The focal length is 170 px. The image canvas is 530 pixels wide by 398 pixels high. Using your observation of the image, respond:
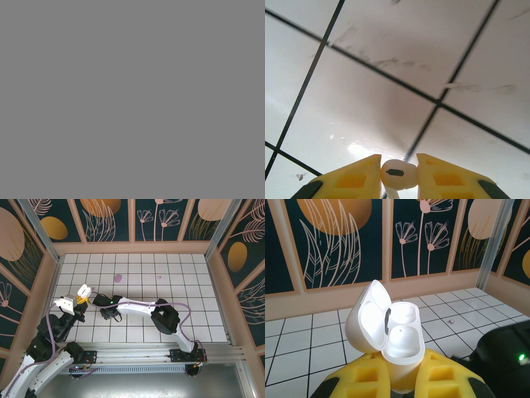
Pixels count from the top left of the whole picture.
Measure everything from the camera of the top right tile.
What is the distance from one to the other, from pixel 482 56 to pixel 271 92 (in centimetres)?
16.7

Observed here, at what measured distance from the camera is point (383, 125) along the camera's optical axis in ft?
0.431

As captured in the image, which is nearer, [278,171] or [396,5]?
[396,5]

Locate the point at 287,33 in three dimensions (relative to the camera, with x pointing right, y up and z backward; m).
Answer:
(-0.087, 0.052, -0.132)

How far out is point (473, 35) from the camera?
119 millimetres

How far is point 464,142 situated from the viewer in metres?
0.126

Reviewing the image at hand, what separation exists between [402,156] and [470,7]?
0.389ft

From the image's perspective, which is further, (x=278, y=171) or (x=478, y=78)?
(x=278, y=171)

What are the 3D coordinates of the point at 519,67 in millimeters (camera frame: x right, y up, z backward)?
(85, 22, -118)

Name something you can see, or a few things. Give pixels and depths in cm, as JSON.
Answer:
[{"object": "white tiled floor", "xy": [387, 82], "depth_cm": 12.8}]

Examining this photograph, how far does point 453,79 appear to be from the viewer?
0.404ft

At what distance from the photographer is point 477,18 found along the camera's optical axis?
118 mm

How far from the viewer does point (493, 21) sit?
11.7cm

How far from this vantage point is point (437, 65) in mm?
123

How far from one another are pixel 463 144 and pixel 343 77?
105 millimetres

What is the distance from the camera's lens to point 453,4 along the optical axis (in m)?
0.118

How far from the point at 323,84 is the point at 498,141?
0.459 ft
